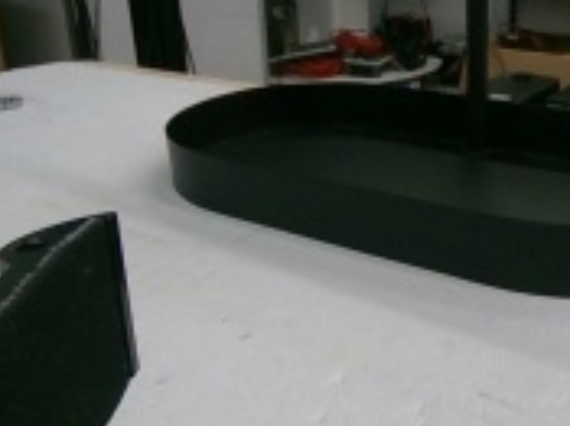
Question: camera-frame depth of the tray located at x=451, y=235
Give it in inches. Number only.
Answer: 10.7

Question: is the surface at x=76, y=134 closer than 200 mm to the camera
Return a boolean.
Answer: false

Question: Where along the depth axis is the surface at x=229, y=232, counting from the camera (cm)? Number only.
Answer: 33.4

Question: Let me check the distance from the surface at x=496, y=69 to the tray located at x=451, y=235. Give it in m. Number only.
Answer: 2.539

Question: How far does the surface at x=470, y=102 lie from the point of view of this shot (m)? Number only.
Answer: 0.400

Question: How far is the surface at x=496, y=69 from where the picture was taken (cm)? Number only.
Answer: 263.0

